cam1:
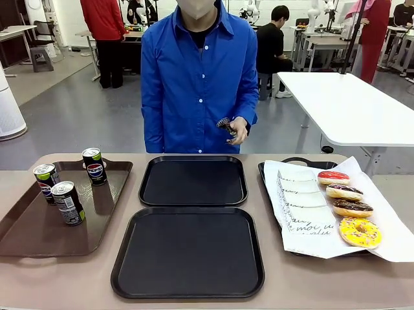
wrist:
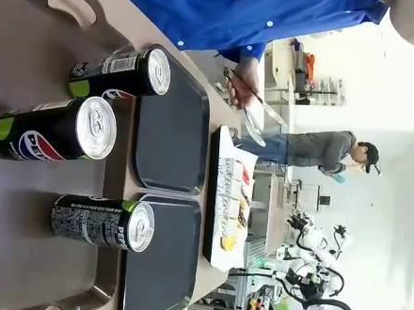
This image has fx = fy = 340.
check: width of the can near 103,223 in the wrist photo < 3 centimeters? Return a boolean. false
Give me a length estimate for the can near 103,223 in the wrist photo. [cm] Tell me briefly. About 11.8 centimeters, I think.
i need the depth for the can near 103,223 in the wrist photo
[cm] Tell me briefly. Roughly 34.1 centimeters from the viewpoint.
